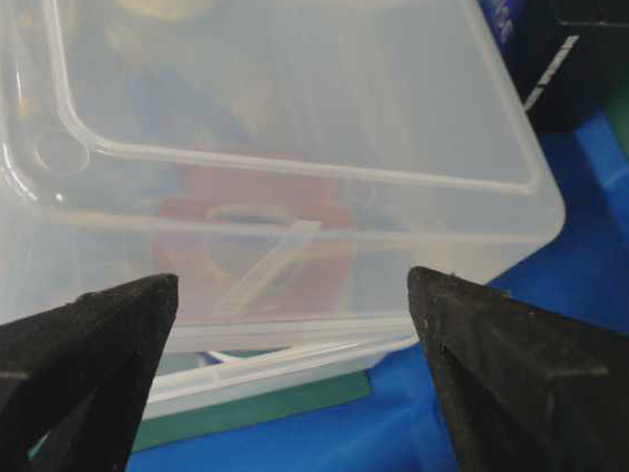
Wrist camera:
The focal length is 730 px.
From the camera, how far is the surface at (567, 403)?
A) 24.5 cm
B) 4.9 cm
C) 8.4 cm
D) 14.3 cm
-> C
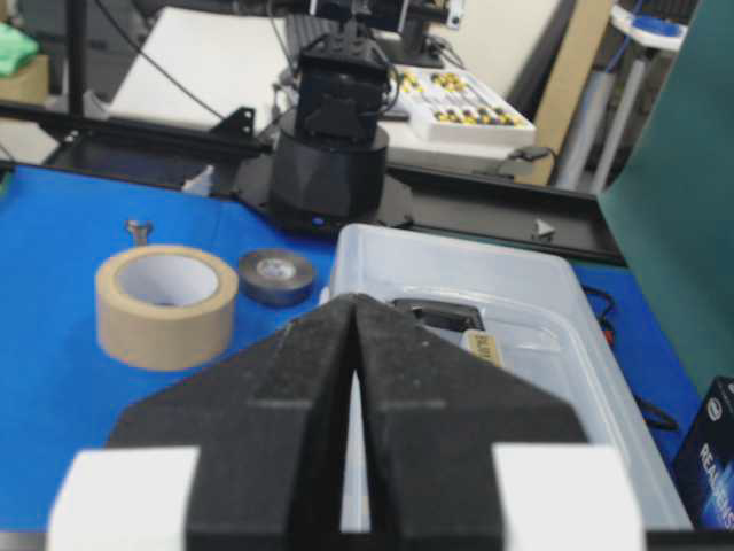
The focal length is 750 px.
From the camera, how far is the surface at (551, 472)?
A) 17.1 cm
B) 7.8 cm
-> B
